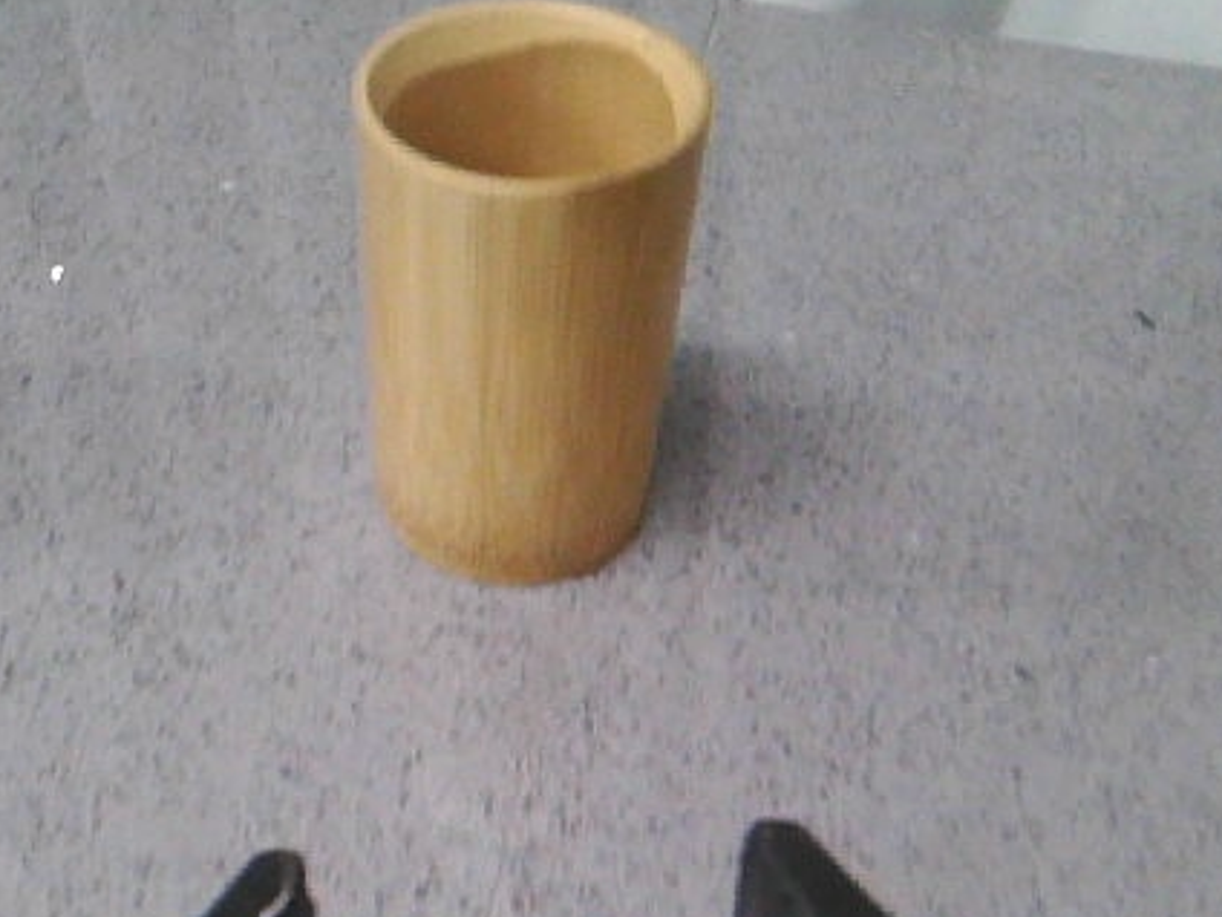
width of the tan bamboo cup near 534,134, in cm? 7.3
How long is the tan bamboo cup near 534,134 physically, in cm? 14.5
